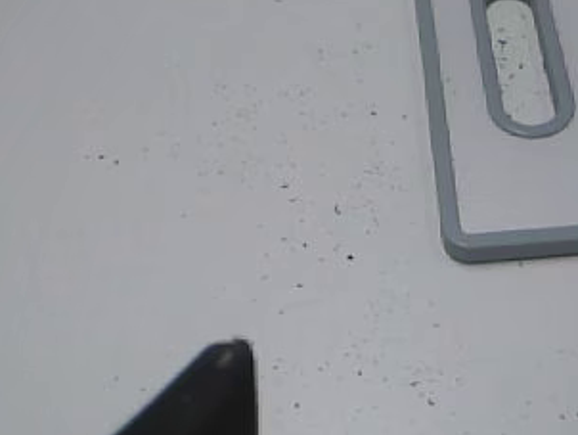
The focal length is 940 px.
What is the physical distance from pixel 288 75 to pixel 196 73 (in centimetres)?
4.5

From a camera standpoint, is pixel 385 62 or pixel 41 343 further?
pixel 385 62

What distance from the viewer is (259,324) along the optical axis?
0.383 metres

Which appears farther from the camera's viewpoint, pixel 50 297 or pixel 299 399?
pixel 50 297

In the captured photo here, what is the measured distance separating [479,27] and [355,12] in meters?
0.066

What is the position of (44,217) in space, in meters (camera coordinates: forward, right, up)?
(0.430, -0.105, 0.001)

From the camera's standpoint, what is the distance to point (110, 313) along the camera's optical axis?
397mm

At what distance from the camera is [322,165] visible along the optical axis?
1.390 ft

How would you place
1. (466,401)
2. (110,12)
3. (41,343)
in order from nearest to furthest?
(466,401) → (41,343) → (110,12)

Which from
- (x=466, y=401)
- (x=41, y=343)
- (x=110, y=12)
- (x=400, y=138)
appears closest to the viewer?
(x=466, y=401)

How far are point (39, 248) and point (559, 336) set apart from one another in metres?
0.221

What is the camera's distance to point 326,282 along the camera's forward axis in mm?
389

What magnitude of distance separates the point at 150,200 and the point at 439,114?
136mm

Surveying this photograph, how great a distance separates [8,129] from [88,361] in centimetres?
13.5

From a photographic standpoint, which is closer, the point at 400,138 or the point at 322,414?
the point at 322,414

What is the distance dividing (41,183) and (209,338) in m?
0.116

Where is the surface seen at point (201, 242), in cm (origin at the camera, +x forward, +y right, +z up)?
(41.0, -3.6, -1.0)

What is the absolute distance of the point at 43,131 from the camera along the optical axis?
459 millimetres

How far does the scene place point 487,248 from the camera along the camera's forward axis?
37.8 centimetres

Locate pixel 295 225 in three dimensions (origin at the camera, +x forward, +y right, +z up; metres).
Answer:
(0.408, 0.003, -0.003)

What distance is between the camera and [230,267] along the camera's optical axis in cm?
40.1

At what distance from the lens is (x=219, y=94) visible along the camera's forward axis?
0.457 meters

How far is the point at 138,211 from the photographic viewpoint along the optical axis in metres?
0.424
